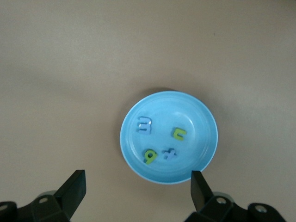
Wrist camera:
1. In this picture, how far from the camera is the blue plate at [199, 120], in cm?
around 37.4 cm
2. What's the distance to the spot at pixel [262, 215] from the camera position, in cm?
around 9.1 cm
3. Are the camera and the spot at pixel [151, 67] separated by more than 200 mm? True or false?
true
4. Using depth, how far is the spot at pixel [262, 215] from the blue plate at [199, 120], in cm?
around 28.9 cm
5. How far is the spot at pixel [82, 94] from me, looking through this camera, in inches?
around 14.6 in
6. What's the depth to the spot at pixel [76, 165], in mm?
around 404 mm
